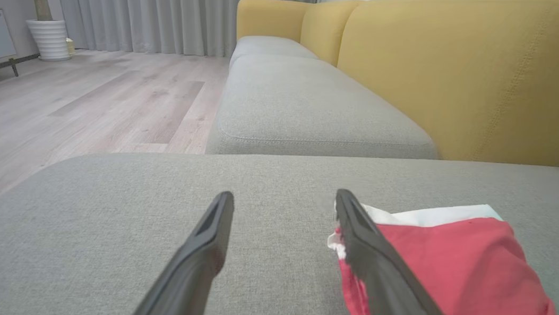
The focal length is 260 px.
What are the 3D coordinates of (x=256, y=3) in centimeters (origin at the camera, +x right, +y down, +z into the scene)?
(-21.6, -145.1, 253.3)

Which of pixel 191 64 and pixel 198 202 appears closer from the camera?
pixel 198 202

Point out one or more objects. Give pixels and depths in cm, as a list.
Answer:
- garment (463,271): 16.3 cm

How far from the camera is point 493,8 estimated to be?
57.9cm

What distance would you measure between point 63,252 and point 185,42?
368.9 cm

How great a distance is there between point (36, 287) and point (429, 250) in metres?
0.299

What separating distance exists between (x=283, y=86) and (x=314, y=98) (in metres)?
0.131

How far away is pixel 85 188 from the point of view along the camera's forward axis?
1.006 feet

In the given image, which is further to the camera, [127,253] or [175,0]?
[175,0]

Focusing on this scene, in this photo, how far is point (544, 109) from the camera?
1.714 feet

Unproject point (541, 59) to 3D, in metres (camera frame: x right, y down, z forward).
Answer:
(0.509, -0.192, 0.486)

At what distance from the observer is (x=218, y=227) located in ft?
0.274

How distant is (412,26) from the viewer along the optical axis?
2.784 ft

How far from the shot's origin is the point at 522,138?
554 mm

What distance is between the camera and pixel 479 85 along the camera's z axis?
1.892ft

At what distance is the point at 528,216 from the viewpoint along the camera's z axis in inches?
11.71

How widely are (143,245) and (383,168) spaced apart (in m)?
0.335
